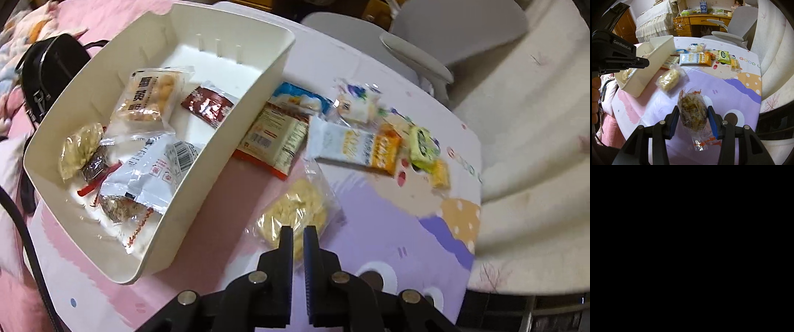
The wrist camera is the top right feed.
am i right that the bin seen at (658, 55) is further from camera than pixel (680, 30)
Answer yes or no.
No.
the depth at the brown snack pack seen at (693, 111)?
Depth: 10.1 centimetres.
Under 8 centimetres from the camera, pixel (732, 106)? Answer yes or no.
No.
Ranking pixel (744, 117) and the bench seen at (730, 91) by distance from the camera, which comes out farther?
The bench seen at (730, 91) lies farther out.
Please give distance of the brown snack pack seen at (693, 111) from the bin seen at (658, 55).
Around 26.5 centimetres, point to point.
